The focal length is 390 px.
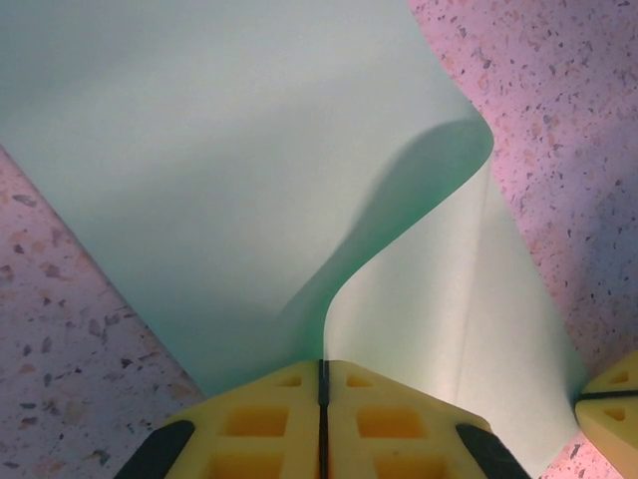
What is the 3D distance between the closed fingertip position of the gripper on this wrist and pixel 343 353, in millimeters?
9

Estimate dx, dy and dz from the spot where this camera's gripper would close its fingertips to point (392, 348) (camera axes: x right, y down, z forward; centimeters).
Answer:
(1.8, -0.5, 0.9)

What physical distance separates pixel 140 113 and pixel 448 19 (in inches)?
3.38

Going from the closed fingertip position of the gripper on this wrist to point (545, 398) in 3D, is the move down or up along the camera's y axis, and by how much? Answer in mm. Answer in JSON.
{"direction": "down", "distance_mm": 18}

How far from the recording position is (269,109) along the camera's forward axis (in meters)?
0.091

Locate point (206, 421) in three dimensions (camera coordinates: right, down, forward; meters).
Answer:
(-0.018, 0.030, 0.063)

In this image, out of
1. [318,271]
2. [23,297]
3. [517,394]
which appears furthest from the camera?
[517,394]

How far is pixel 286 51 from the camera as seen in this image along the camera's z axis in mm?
92

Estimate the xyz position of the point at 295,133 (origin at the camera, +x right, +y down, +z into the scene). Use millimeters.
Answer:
(-6, -25, 94)

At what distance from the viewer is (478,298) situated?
0.114 meters

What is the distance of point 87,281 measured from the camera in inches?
3.13

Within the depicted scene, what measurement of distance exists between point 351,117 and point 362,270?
39 millimetres

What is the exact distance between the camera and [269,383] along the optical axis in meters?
0.077

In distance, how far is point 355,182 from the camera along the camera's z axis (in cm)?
9.9

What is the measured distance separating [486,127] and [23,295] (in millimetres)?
122

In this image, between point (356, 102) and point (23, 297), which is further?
point (356, 102)

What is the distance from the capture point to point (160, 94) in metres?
0.083

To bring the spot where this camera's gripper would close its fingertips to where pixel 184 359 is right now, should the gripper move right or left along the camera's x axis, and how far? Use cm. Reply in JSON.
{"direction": "left", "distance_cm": 3.1}

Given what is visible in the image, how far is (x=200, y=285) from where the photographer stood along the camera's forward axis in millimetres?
87

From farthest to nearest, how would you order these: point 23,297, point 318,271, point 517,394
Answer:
point 517,394 > point 318,271 > point 23,297

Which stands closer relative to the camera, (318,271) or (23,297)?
(23,297)

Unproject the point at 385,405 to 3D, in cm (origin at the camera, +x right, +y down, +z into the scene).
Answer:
(1.2, 3.0, 6.9)

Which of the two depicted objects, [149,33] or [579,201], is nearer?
[149,33]

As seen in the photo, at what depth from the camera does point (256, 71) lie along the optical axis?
90mm

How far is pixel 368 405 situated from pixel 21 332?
69mm

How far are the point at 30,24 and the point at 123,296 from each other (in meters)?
0.056

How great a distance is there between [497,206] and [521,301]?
3.1 cm
